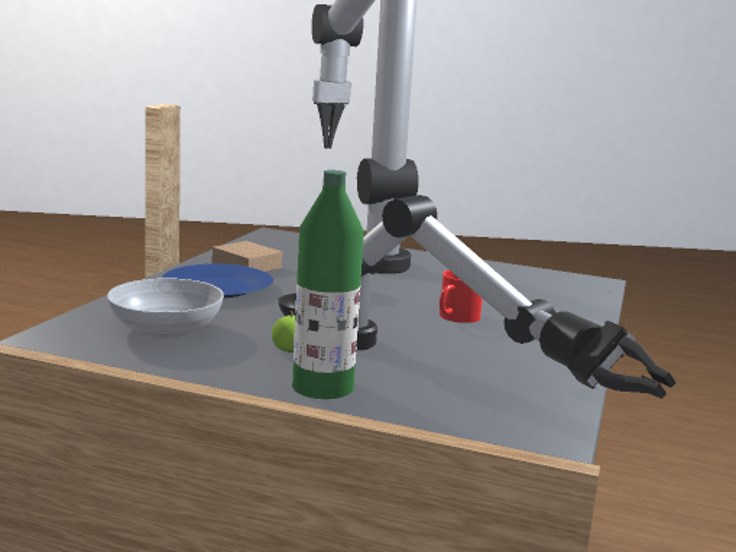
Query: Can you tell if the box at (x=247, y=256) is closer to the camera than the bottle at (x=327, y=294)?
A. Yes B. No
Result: B
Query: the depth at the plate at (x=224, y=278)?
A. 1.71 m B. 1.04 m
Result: A
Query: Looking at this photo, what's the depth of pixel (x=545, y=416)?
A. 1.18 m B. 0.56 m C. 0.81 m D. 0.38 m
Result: A
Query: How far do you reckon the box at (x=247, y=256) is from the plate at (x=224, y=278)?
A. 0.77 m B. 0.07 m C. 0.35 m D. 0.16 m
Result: B
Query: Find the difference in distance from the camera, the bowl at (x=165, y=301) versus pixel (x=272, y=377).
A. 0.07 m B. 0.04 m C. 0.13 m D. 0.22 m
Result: D
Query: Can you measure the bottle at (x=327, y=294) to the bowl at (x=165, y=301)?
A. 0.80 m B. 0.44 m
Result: B
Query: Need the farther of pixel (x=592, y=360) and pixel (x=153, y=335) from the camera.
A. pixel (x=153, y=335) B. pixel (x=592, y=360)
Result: A
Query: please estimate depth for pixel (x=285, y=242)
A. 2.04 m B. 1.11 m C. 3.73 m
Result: A
